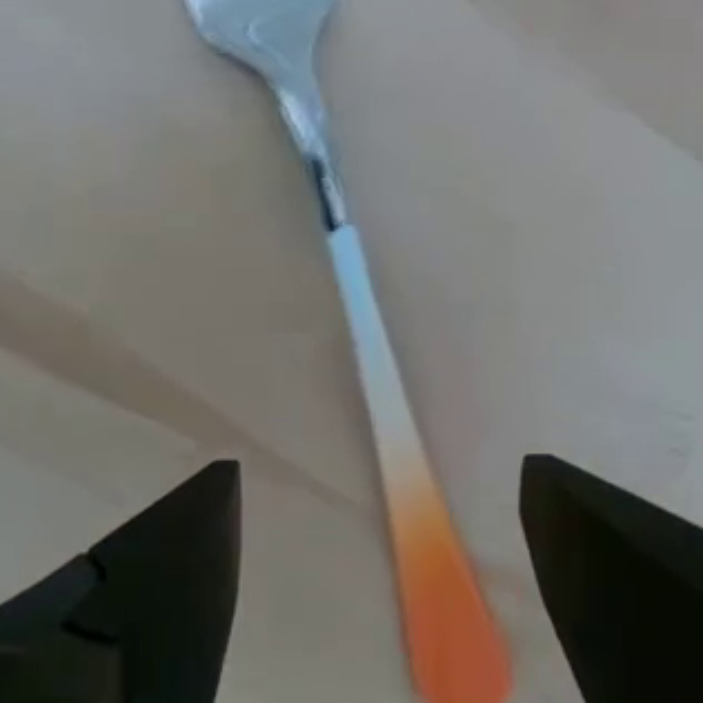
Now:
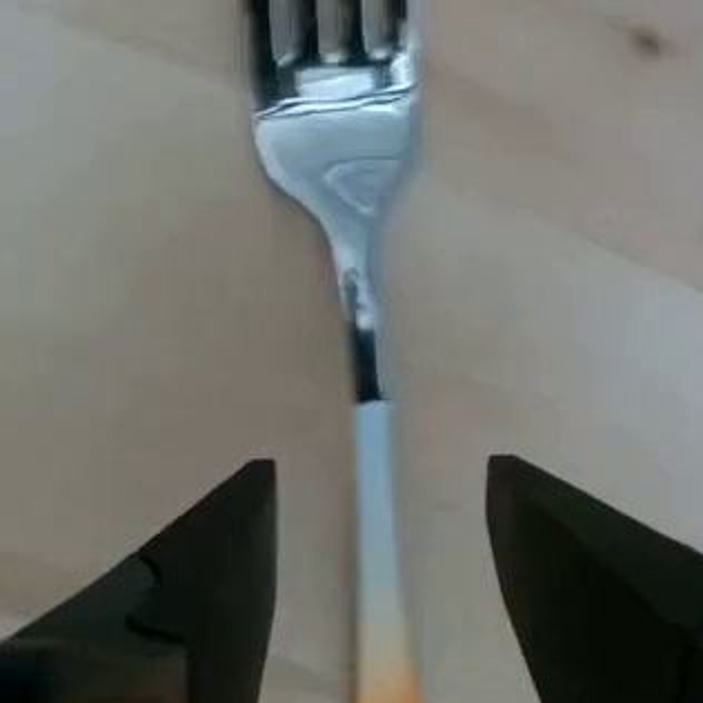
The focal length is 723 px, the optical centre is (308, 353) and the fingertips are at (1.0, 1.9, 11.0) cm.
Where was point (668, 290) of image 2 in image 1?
[667, 161]
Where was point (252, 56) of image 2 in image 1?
out of view
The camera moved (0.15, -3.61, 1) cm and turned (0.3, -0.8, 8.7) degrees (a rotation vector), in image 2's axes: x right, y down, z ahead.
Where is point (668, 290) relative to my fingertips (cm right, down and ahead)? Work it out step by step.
Match in image 1: (667, 161)
Lens distortion: small
Without the rotation = (667, 161) rotated by (-0.3, 0.8, -8.7) degrees = (646, 111)
Disparity in y = 111 - 290 = -179 px
Pixels from centre = 111 - 353 = -242 px
Depth = (focal length * move down - pixels from centre * move ahead) / disparity = (723 * (-3.61) - (-242) * 1) / (-179) = (-2610.03 - (-242)) / (-179) = -2368.03 / (-179) = 13.2 cm
Right of the camera = (x - centre x) * depth / focal length = (668 - 308) * 13.2 / 723 = 6.6 cm
Down from the camera = (y - centre y) * depth / focal length = (290 - 353) * 13.2 / 723 = -1.2 cm
Offset = (right, down, depth) - fingertips = (6.6, -1.2, 13.2) - (1.0, 1.9, 11.0) = (5.6, -3.1, 2.2) cm
Is that point where the fingertips would close? no
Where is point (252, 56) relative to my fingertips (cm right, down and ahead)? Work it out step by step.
Match in image 1: out of view, so can't triangulate
Depth ≈ 11.0 cm
Right of the camera = (x - centre x) * depth / focal length = (252 - 308) * 11.0 / 723 = -0.9 cm
Down from the camera = (y - centre y) * depth / focal length = (56 - 353) * 11.0 / 723 = -4.5 cm
Offset = (right, down, depth) - fingertips = (-0.9, -4.5, 11.0) - (1.0, 1.9, 11.0) = (-1.9, -6.4, 0.0) cm
Is that point where the fingertips would close? no
